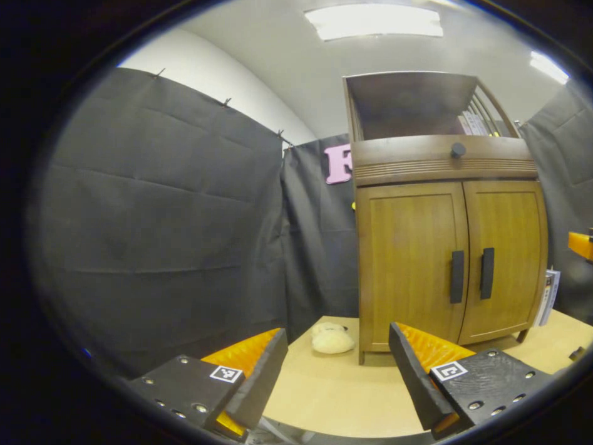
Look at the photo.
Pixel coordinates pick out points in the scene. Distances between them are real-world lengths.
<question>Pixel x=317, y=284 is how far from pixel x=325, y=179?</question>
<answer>Roughly 71.7 cm</answer>
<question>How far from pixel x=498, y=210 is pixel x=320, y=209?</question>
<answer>Roughly 95.1 cm</answer>
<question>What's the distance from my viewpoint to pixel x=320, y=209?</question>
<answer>Roughly 117.6 cm</answer>
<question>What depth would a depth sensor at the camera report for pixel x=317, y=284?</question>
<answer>Roughly 108.2 cm</answer>
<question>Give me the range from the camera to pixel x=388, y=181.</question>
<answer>Roughly 43.4 cm</answer>
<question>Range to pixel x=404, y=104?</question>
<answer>Roughly 64.8 cm</answer>
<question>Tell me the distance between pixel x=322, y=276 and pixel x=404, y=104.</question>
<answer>Roughly 108.7 cm</answer>
